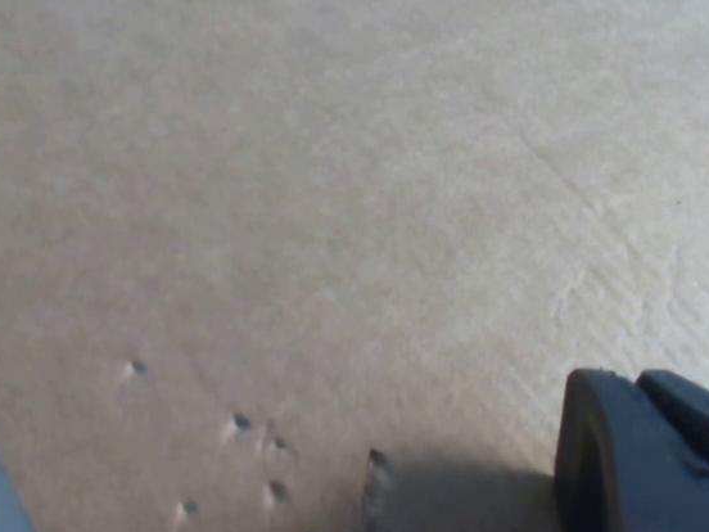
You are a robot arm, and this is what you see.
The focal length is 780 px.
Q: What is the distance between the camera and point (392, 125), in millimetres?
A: Its depth is about 162 millimetres.
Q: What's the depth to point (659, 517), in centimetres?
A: It's about 7.9 centimetres away.
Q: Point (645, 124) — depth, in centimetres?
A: Around 18.3 centimetres.
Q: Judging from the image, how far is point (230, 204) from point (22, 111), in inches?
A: About 1.8 inches.
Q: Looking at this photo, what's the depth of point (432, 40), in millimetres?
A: About 180 millimetres from the camera.
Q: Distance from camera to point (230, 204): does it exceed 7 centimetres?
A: yes
